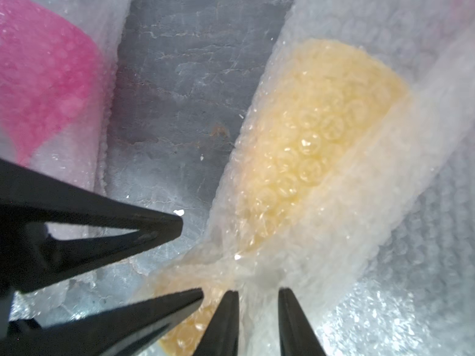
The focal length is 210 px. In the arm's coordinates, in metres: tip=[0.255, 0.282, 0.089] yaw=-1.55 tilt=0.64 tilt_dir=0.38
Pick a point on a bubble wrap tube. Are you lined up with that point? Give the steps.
Bubble wrap tube: at (44, 44)
Spot straight below the gripper: (283, 262)
Gap right in the image ~ -0.191 m
Gap up in the image ~ 0.168 m
Image right, in the arm's axes = (cos(yaw), sin(yaw)) = (cos(-1.55), sin(-1.55)) = (0.021, -1.000)
Image up, in the arm's axes = (-sin(yaw), cos(yaw)) = (1.000, 0.021)
Move = gap right * image right + gap up * image up = -0.191 * (0.021, -1.000) + 0.168 * (1.000, 0.021) = (0.164, 0.195) m
New position = tip + move = (0.255, 0.282) + (0.164, 0.195) = (0.419, 0.477) m
Distance to move = sqrt(0.164**2 + 0.195**2) = 0.255 m
Lined up (within 0.02 m)? 0.255 >= 0.02, so no
